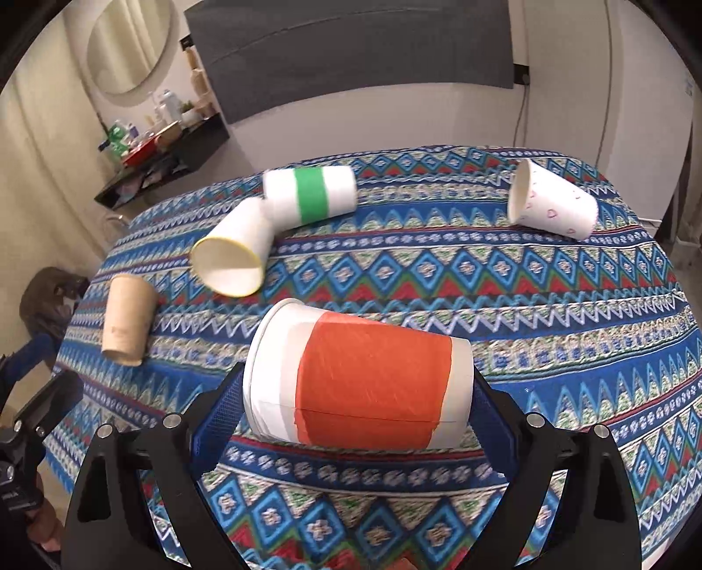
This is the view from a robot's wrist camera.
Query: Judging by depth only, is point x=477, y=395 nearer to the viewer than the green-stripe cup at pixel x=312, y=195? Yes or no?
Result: Yes.
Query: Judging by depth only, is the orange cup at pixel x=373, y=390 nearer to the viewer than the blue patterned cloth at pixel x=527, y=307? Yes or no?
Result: Yes.
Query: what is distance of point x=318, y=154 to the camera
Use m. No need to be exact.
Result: Depth: 1.02 m.
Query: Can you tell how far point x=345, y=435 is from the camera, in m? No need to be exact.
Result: It's 0.10 m away.
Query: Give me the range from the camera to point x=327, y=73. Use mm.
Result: 730 mm.
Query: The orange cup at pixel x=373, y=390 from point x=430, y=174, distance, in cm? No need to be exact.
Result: roughly 32 cm
